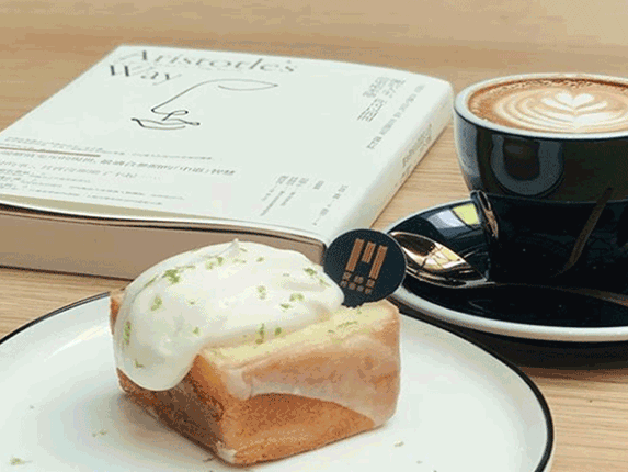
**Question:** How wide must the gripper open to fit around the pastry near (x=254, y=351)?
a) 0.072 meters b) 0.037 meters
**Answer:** a) 0.072 meters

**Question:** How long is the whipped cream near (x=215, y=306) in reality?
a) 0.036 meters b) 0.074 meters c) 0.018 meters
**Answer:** b) 0.074 meters

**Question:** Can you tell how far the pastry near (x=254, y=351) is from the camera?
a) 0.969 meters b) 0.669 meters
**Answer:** b) 0.669 meters

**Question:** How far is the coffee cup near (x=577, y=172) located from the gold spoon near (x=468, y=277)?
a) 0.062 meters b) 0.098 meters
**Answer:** a) 0.062 meters

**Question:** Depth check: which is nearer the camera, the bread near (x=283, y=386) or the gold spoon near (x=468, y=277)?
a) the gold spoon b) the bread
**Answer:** b) the bread

